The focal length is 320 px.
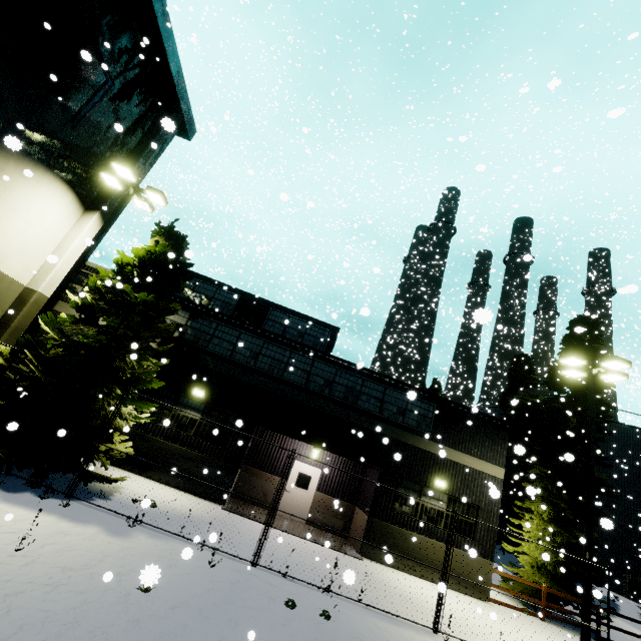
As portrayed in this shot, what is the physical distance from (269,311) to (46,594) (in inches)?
609

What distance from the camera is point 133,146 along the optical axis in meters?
14.2

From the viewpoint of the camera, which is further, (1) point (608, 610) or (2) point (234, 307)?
(2) point (234, 307)

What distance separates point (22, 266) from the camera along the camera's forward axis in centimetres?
1121

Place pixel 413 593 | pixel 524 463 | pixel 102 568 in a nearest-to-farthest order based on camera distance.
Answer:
pixel 102 568 < pixel 413 593 < pixel 524 463

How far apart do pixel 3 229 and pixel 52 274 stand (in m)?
2.15

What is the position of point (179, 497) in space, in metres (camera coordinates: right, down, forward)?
(-5.45, 6.85, 12.41)

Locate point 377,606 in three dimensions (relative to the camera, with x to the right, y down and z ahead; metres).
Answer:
(1.61, 8.16, 9.14)

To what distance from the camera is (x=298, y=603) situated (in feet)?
25.1

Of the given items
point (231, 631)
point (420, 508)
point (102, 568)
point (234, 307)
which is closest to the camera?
point (231, 631)

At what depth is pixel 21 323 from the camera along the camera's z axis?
1141 cm

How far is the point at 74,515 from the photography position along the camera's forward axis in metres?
7.85

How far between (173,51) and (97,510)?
16534mm

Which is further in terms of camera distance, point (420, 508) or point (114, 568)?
point (420, 508)

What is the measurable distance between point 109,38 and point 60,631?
16.1 m

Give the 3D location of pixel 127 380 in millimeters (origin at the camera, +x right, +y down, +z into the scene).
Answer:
(-6072, 1877, 10094)

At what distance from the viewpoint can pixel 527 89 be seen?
20.1 feet

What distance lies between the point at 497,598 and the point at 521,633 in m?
4.31

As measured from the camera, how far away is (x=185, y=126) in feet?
51.4

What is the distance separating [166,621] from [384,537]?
1097 centimetres

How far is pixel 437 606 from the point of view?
29.5 ft

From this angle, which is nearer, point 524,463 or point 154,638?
point 154,638

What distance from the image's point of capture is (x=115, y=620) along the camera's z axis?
16.4 ft
